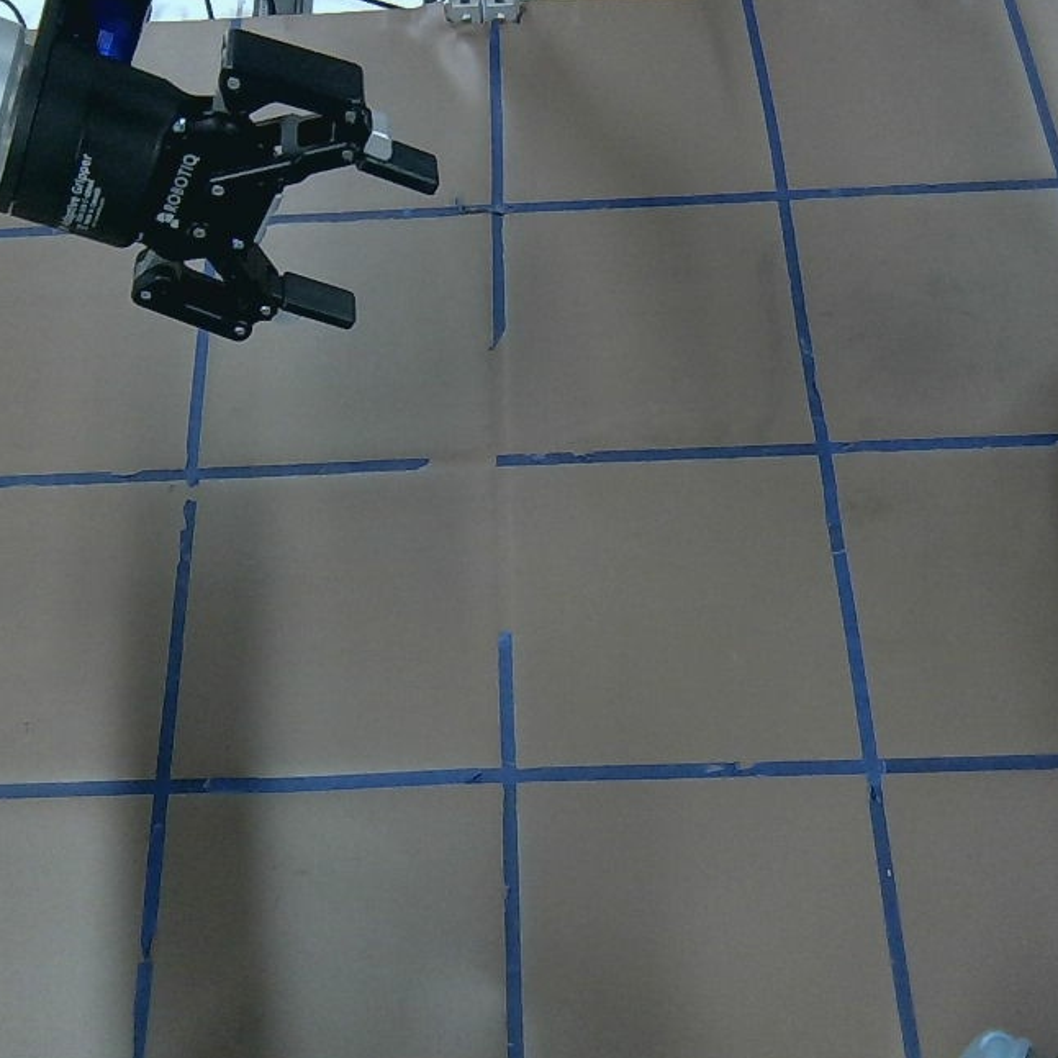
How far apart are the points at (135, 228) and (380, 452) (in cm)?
43.1
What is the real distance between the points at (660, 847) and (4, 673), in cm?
48.4
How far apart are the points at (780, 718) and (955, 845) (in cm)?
13.4
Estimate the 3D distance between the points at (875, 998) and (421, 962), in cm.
28.7
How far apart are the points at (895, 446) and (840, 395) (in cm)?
5.7
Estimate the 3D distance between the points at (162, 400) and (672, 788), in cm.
49.6
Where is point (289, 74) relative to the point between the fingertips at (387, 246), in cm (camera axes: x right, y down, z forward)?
-3.3, -5.2, -8.5
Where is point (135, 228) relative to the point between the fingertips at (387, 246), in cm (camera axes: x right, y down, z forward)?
-10.0, 0.6, -6.7
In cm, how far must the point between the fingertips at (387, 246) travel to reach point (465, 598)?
35.6
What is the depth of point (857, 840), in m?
0.756
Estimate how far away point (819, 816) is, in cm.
76.7
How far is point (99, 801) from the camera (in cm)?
79.5
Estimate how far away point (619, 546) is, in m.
0.850
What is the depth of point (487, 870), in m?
0.762
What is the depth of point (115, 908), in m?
0.762
